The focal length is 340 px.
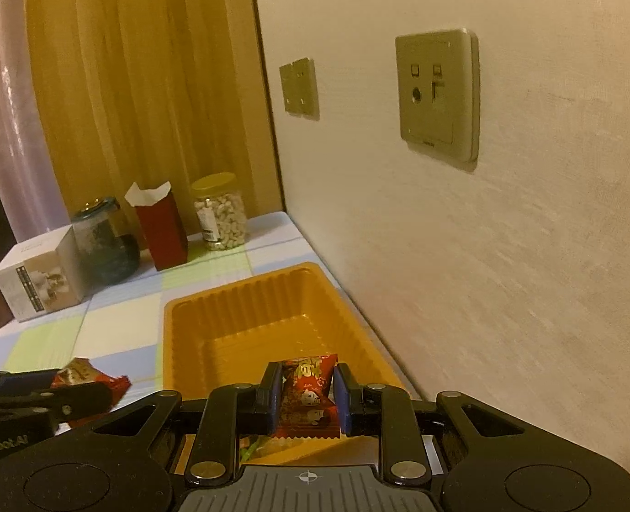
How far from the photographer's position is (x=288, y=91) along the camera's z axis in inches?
21.04

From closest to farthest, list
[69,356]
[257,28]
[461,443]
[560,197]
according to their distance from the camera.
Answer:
[461,443] → [560,197] → [69,356] → [257,28]

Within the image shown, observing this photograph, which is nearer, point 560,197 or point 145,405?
point 145,405

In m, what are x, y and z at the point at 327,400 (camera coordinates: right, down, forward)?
(0.005, 0.055, 0.123)

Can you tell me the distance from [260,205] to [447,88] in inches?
25.19

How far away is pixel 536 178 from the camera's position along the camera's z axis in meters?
0.149

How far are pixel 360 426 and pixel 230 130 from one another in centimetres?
71.1

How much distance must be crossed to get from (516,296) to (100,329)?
595 mm

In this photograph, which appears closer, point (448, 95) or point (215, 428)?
point (215, 428)

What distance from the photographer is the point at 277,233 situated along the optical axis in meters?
0.707

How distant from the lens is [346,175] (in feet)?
1.325

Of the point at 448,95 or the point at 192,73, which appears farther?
the point at 192,73

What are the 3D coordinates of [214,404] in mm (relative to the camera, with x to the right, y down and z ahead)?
(-25, 37, 79)

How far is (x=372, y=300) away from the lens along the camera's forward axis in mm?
422

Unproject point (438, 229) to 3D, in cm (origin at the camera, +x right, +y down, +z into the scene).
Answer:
(9.5, -2.1, 25.2)

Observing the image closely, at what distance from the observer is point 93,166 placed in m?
0.616

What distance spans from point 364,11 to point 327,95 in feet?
0.489

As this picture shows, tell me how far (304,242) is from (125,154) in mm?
433

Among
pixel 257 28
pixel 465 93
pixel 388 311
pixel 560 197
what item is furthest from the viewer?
pixel 257 28

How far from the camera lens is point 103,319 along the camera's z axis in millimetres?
520

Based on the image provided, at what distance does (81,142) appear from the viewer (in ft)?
1.913

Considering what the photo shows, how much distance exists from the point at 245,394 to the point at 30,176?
69.38 inches

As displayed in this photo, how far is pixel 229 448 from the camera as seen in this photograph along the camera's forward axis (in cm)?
6.0
